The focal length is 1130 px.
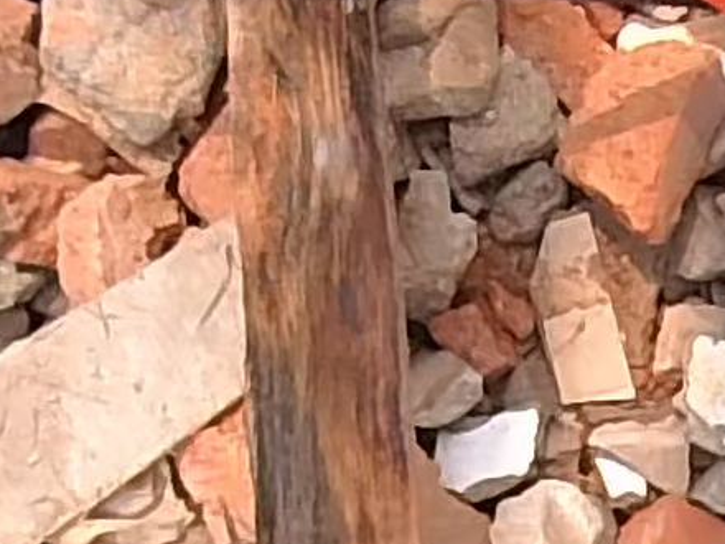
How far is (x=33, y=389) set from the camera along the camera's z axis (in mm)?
555

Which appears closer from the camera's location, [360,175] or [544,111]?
[360,175]

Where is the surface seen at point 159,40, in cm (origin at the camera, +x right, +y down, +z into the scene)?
(-10.2, -11.8, 59.4)

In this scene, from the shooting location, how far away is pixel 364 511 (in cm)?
42.2

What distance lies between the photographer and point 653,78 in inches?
22.31

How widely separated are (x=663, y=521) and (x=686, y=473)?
0.029 meters

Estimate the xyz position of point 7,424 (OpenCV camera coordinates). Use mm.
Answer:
(-165, 72, 552)

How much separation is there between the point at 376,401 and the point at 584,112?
0.805 ft

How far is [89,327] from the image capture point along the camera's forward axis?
0.563 metres

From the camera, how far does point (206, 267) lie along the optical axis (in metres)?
0.569

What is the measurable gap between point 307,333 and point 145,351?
0.143 meters

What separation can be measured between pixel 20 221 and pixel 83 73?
0.267 feet

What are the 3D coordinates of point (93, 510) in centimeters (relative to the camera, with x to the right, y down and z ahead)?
(-12.8, 11.5, 55.8)

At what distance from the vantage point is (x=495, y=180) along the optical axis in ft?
2.049

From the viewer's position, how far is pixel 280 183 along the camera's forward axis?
46.3 cm

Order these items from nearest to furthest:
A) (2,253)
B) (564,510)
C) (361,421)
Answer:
(361,421) → (564,510) → (2,253)

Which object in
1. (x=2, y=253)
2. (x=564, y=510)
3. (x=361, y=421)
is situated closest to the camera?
(x=361, y=421)

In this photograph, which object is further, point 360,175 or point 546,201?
point 546,201

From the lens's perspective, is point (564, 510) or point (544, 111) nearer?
point (564, 510)

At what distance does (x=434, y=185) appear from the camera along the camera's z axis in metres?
0.602

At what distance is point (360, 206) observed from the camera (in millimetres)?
464

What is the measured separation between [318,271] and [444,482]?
0.179 meters

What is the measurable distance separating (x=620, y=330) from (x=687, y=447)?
72 millimetres
